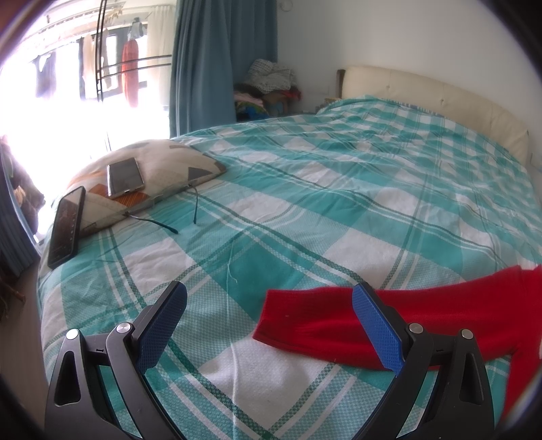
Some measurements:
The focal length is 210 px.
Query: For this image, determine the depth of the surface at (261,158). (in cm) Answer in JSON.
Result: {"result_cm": 50.6}
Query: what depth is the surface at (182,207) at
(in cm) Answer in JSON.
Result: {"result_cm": 33.4}
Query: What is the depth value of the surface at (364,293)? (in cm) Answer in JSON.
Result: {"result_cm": 9.9}
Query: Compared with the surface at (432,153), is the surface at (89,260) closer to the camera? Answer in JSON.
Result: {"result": true}
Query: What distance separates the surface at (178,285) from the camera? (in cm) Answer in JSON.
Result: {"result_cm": 10.2}
